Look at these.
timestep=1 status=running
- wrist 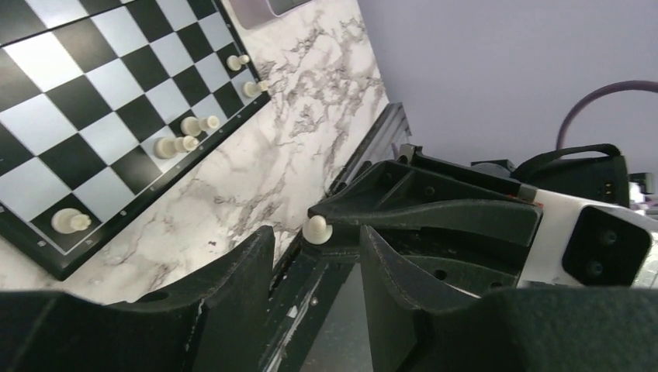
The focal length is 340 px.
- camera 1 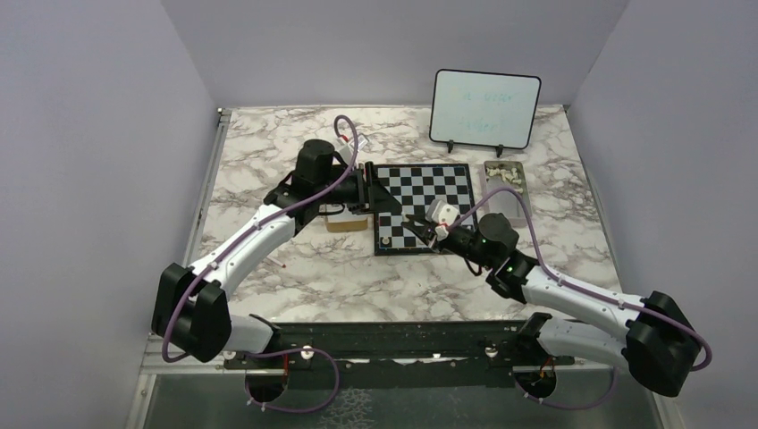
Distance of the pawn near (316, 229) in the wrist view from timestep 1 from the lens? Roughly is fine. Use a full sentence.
The pawn near (316, 229) in the wrist view from timestep 1 is at a depth of 17 centimetres.
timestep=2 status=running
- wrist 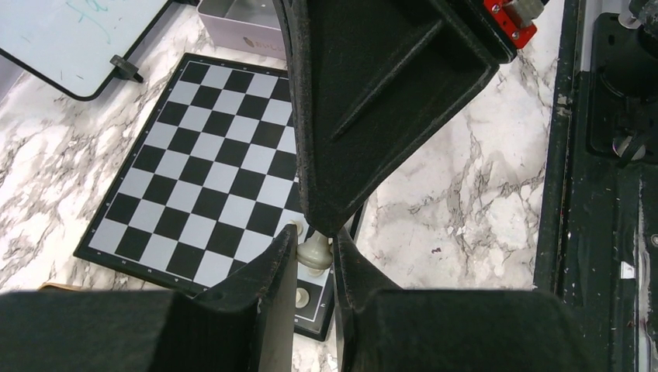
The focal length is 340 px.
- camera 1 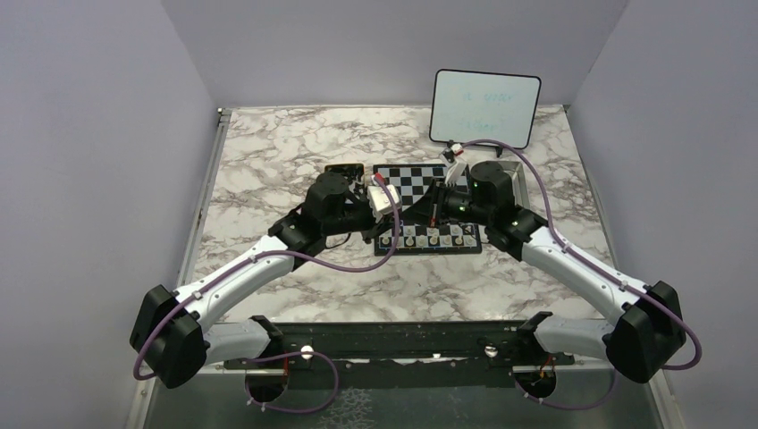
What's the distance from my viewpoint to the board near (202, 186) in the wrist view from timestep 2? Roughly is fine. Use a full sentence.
The board near (202, 186) in the wrist view from timestep 2 appears at a camera distance of 37 centimetres.
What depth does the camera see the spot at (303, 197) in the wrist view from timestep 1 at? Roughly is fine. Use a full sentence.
Looking through the camera, the spot at (303, 197) in the wrist view from timestep 1 is about 49 centimetres away.
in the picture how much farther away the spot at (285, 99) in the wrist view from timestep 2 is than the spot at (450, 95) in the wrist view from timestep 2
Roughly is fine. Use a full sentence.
Along the optical axis, the spot at (285, 99) in the wrist view from timestep 2 is offset behind the spot at (450, 95) in the wrist view from timestep 2 by 29 centimetres.
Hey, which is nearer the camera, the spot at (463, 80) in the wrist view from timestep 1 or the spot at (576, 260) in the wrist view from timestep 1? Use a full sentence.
In the depth comparison of the spot at (463, 80) in the wrist view from timestep 1 and the spot at (576, 260) in the wrist view from timestep 1, the closer one is the spot at (576, 260) in the wrist view from timestep 1.
